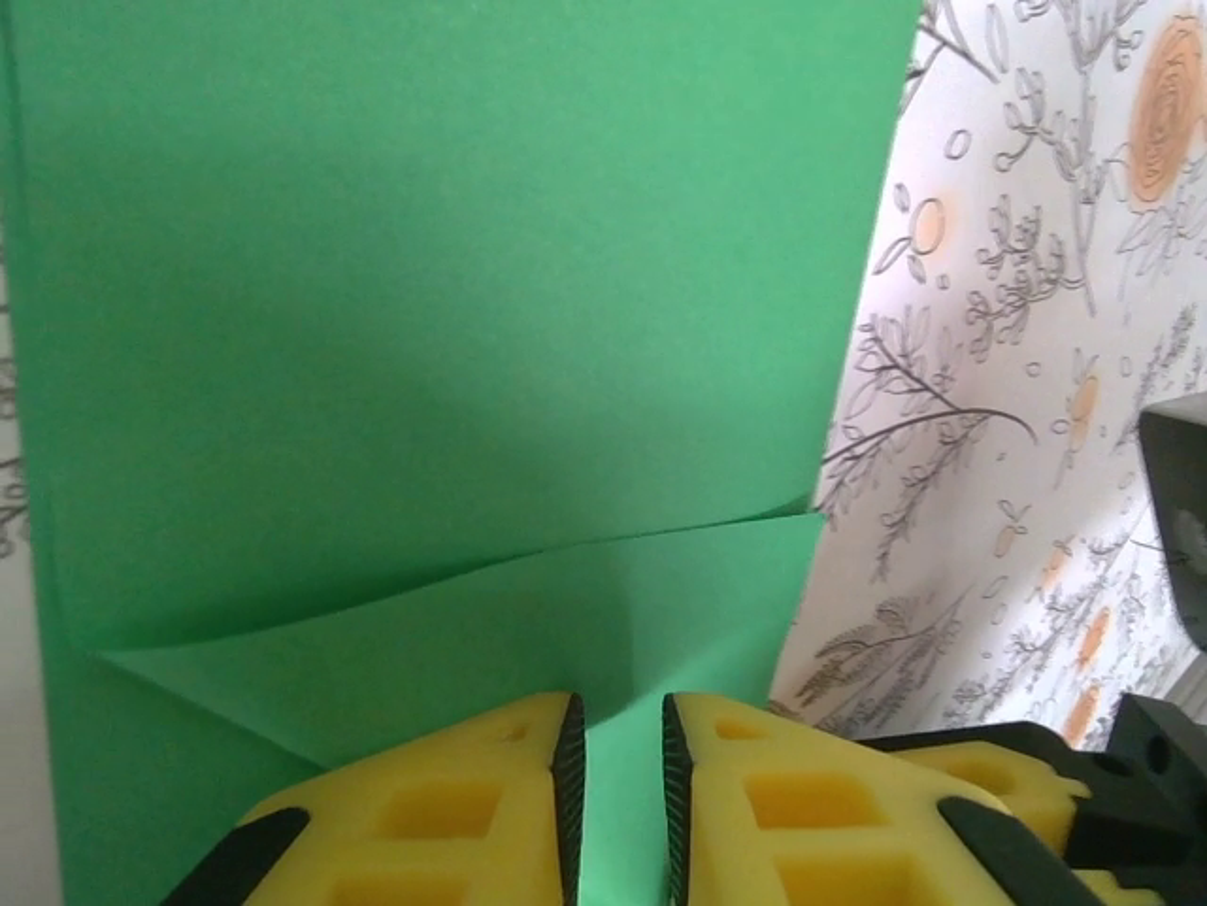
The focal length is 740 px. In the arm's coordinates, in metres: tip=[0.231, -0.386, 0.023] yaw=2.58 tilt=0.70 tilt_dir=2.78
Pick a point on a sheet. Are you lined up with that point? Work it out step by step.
Sheet: at (455, 284)
Going straight down, the gripper lands at: (604, 707)
Gap right in the image ≈ -0.015 m
Gap up in the image ≈ 0.056 m
Image right, in the arm's axes = (cos(yaw), sin(yaw)) = (cos(2.58), sin(2.58)) = (-0.846, 0.533)
Image up, in the arm's axes = (-sin(yaw), cos(yaw)) = (-0.533, -0.846)
Move = gap right × image right + gap up × image up = -0.015 × (-0.846, 0.533) + 0.056 × (-0.533, -0.846) = (-0.017, -0.055) m
New position = tip + move = (0.231, -0.386) + (-0.017, -0.055) = (0.214, -0.441) m
Distance to move = √((-0.017)² + (-0.055)²) = 0.058 m
Lined up (within 0.02 m)? 0.058 ≥ 0.02, so no
